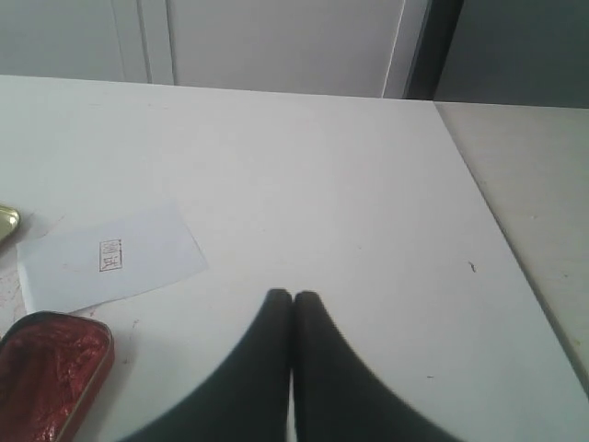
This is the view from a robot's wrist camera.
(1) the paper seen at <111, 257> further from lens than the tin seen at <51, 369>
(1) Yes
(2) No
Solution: 1
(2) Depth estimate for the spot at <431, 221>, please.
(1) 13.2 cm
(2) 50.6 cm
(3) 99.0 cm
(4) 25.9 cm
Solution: 2
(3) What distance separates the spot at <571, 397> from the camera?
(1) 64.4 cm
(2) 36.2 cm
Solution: 2
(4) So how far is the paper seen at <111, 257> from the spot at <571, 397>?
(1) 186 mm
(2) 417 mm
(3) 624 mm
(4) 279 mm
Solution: 2
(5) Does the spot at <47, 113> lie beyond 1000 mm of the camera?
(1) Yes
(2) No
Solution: 2
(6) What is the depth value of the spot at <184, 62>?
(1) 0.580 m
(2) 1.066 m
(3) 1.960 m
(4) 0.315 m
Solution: 2
